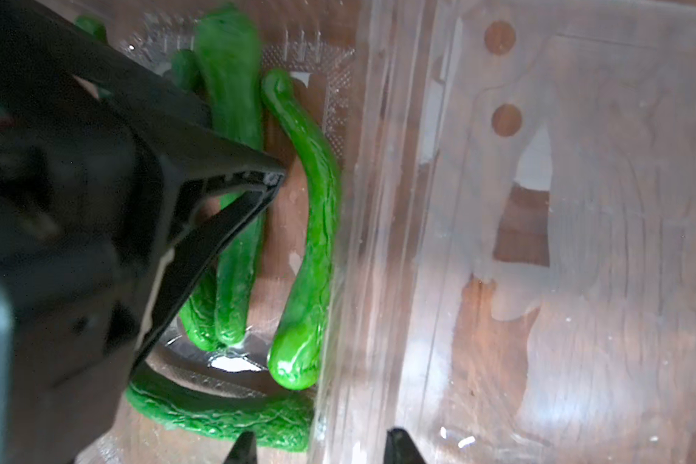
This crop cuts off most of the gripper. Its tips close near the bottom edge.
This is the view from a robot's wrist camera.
Does the hand have to go higher or lower in its camera image to point at the container located at (599, 88)? Use a full sentence.

In the camera picture, the vertical way to aim at the container located at (599, 88) is up.

How far forward of the tool tip is the container located at (599, 88), along the tool axis? Use a full sentence.

In the pointing direction, the distance still to close between the jaws and the container located at (599, 88) is 61 millimetres.

How should I move, left or right, to get my gripper in line with the container located at (599, 88)? Use a full sentence.

To grasp the container located at (599, 88), the jaws have to slide right.

